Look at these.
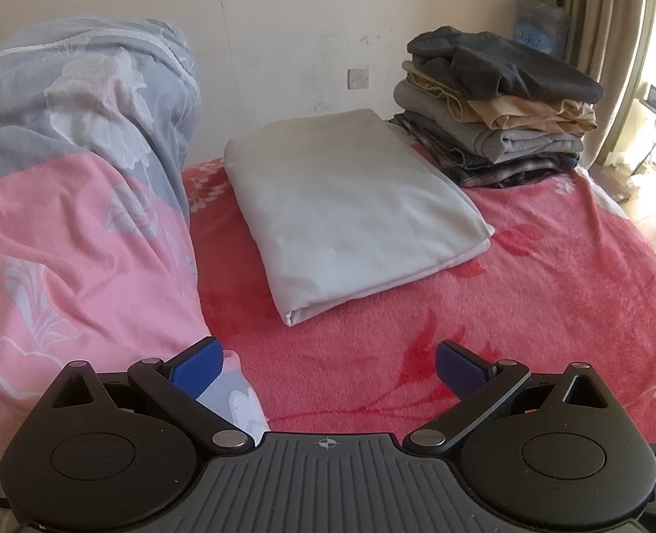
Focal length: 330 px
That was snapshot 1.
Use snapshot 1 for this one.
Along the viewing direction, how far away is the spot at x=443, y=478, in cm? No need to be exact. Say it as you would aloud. five centimetres
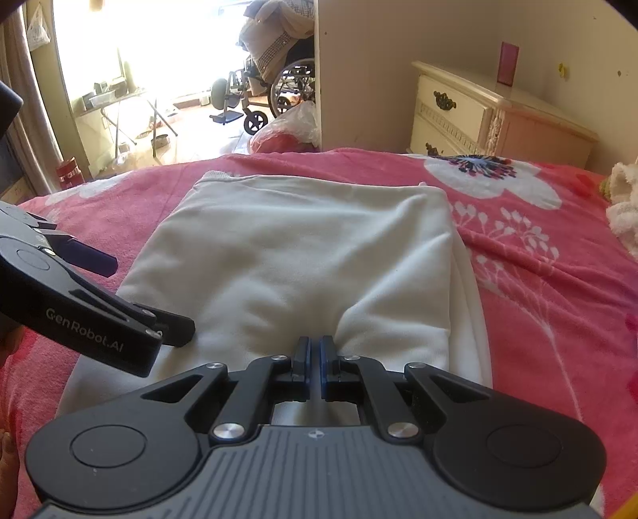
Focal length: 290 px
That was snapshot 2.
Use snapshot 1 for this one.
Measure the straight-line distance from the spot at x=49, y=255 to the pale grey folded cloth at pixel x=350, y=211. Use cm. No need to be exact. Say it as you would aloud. twenty-nine centimetres
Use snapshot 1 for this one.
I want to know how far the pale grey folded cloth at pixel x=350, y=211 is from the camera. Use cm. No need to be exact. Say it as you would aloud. thirty-six centimetres
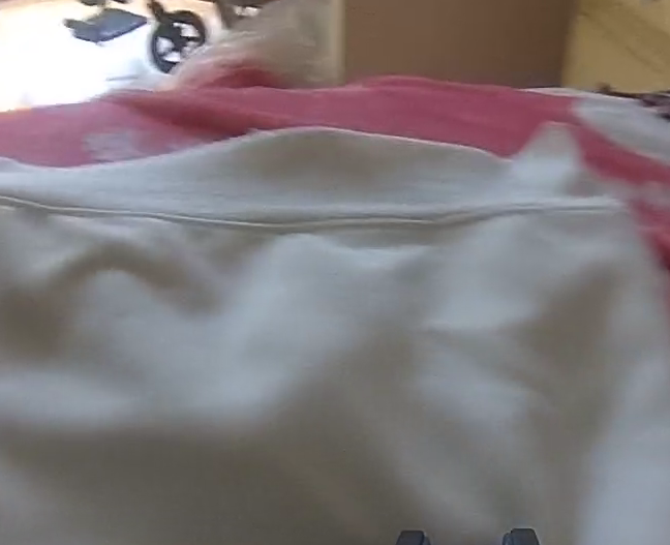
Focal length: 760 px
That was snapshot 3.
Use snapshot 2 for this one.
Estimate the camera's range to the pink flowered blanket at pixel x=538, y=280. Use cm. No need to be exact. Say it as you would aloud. twenty-one centimetres
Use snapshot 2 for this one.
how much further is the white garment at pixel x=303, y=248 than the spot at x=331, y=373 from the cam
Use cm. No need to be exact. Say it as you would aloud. ten centimetres
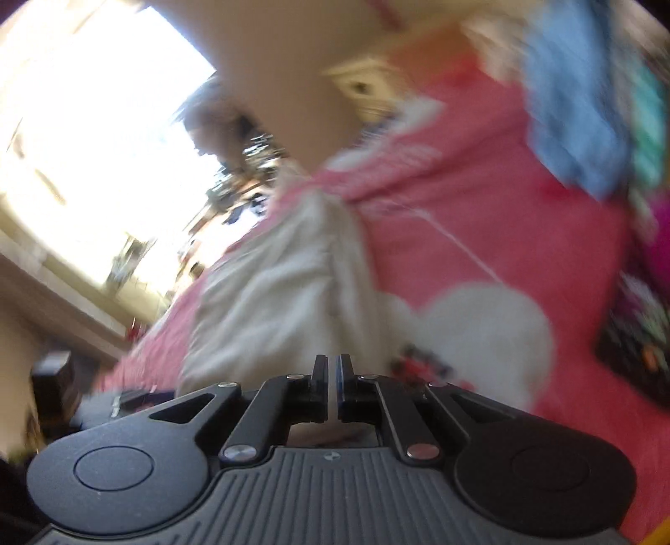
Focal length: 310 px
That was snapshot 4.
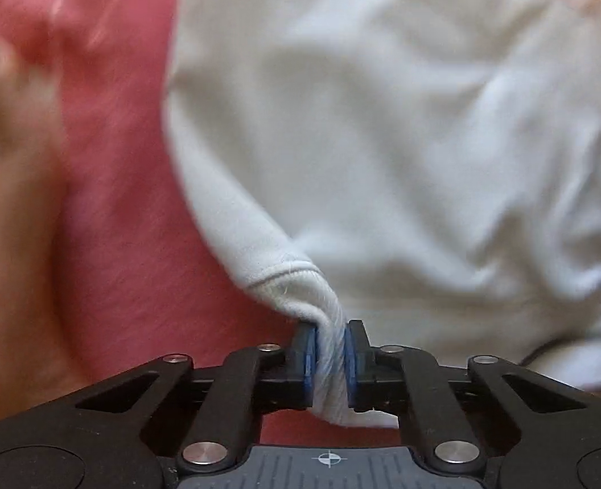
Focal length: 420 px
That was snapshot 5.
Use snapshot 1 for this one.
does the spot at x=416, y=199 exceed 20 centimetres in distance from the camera yep
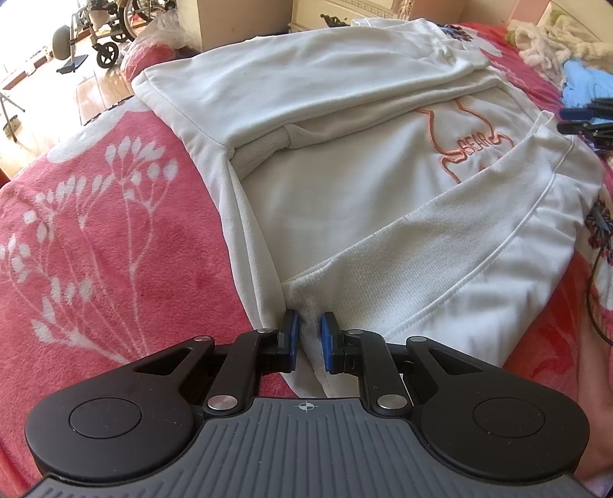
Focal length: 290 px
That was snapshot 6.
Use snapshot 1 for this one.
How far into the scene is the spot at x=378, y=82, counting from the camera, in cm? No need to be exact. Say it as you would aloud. one hundred fourteen centimetres
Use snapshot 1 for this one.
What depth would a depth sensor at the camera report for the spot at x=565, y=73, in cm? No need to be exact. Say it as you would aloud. thirty-three centimetres
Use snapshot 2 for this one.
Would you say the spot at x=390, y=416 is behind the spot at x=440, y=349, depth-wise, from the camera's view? nope
